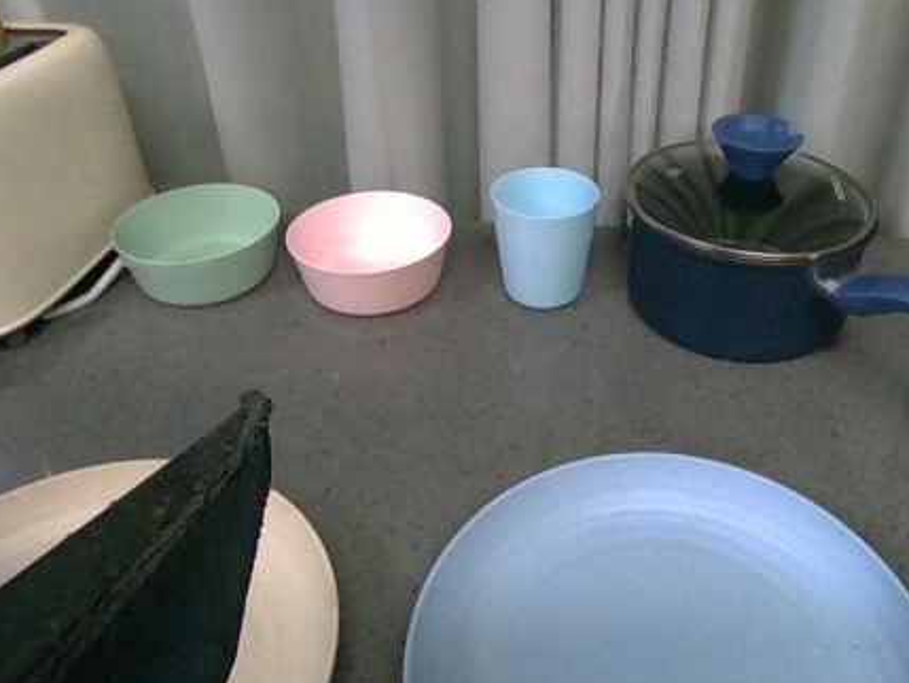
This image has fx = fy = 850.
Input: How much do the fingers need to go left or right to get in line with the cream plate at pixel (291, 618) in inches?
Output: 4.6 inches to the left
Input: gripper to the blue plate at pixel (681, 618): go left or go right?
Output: right
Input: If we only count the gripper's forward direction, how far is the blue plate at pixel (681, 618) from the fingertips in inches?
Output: 6.7 inches
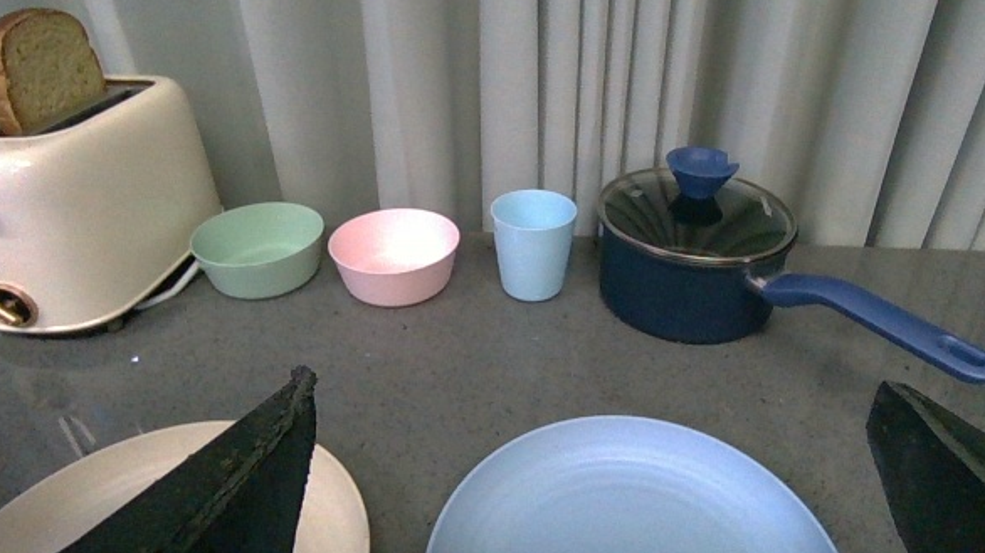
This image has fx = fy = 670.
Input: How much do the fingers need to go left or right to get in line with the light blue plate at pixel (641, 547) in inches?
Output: 2.1 inches to the right
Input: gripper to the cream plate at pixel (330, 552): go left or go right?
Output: left
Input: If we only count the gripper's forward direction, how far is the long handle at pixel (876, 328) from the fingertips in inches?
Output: 11.1 inches
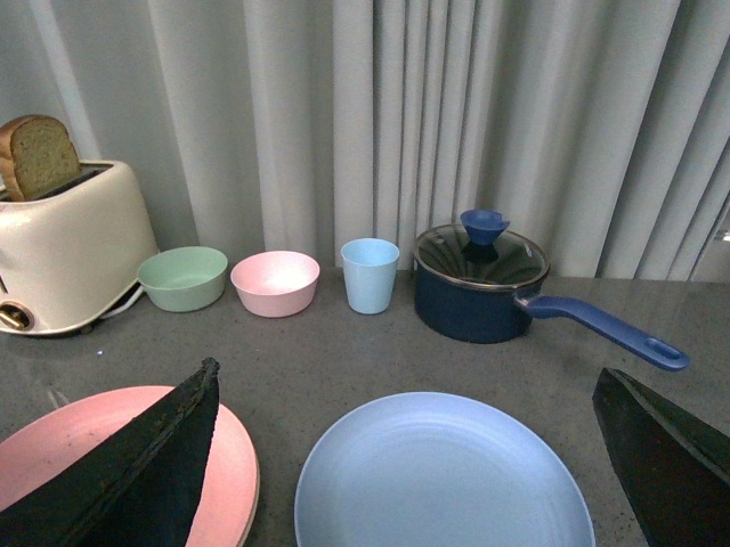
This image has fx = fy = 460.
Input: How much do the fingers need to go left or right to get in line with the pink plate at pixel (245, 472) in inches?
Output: 4.1 inches to the left
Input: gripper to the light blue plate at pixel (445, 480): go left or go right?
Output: right
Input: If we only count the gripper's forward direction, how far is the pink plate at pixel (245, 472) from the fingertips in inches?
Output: 6.2 inches
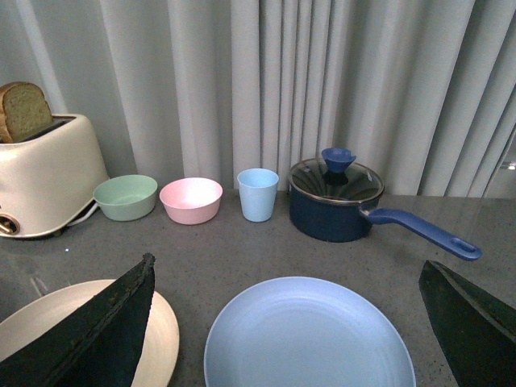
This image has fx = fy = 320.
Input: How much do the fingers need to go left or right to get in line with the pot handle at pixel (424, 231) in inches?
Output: 8.7 inches to the right
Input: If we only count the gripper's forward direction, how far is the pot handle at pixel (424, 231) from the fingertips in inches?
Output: 11.2 inches
